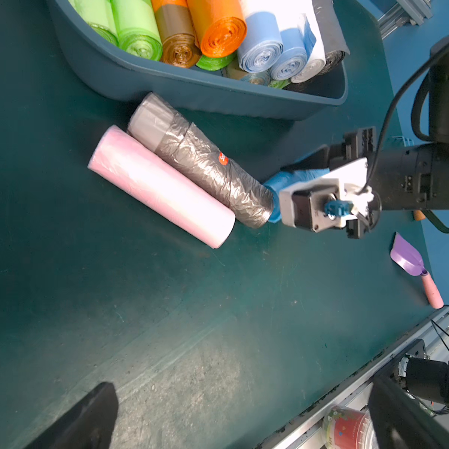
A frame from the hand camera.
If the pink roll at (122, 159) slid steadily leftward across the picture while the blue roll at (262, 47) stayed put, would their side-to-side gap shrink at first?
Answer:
no
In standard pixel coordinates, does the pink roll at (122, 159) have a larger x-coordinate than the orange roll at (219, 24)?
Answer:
no
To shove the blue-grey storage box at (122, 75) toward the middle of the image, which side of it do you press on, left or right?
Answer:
left
